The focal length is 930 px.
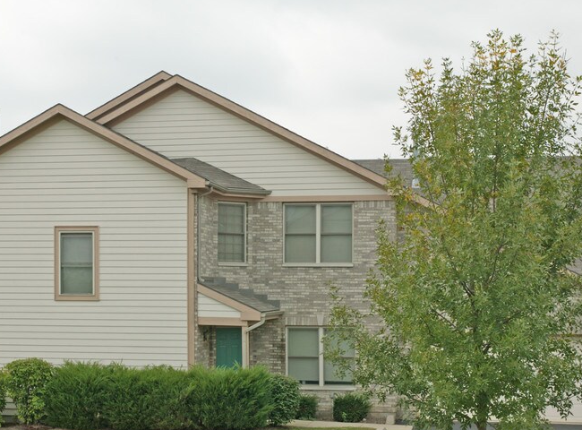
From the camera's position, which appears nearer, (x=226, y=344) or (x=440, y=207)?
(x=440, y=207)

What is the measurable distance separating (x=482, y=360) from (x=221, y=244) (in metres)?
13.0

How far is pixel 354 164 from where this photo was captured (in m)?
23.1

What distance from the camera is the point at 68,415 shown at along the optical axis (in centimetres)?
1931

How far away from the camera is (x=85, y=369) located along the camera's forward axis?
64.2 feet

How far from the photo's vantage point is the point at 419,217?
464 inches

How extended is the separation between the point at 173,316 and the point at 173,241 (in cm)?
172

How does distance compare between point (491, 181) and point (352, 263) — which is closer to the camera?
point (491, 181)

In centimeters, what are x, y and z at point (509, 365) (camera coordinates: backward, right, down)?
(-1051, 246, 170)

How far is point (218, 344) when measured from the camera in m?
22.8

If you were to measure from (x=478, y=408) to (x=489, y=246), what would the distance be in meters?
1.97

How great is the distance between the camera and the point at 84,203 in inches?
853

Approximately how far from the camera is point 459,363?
1071 cm

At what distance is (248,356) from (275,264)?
3.05m

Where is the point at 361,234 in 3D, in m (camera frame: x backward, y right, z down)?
(-23.21, 1.75, 0.48)

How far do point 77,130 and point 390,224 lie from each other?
786 centimetres

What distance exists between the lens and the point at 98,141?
21652 mm

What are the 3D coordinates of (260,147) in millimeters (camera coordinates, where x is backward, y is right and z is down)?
(-23986, -796, -1736)

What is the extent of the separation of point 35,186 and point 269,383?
24.5 ft

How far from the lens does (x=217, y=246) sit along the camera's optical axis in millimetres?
22915

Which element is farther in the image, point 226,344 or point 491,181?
point 226,344
